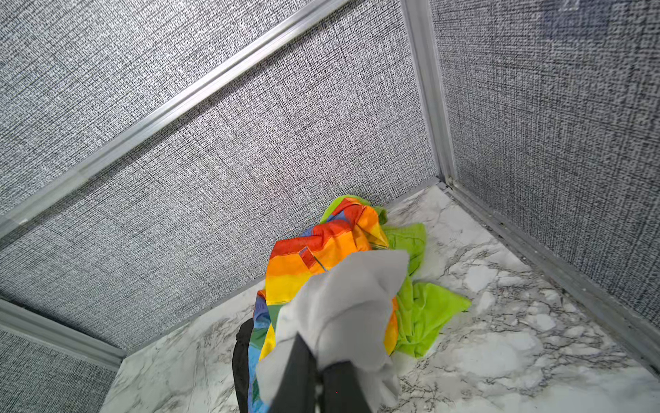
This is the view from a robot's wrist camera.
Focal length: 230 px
distance from camera to pixel (418, 310) (millimeters):
410
distance from camera to pixel (327, 152) (millimeters):
584
distance from camera to pixel (190, 57) (millimeters):
432
distance from camera to pixel (193, 241) (millimeters):
652
distance from camera to pixel (426, 308) (millimeters):
406
